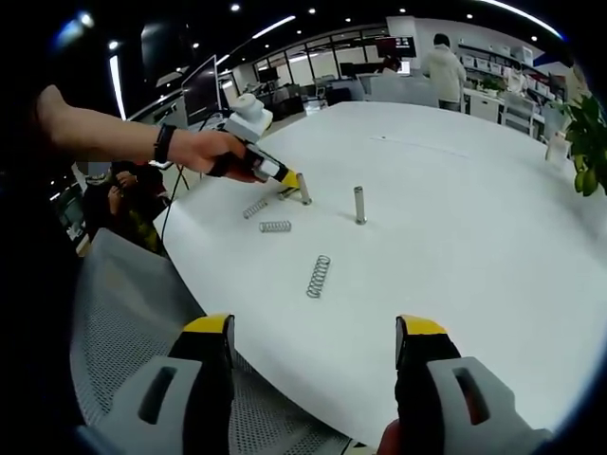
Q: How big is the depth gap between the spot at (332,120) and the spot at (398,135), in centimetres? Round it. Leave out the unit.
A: 23
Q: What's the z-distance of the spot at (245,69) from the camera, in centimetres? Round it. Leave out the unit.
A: 445
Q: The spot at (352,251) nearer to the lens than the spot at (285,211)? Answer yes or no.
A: yes
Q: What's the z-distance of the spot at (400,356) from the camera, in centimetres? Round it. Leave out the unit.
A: 8
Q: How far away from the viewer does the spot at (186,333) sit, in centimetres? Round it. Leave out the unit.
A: 7
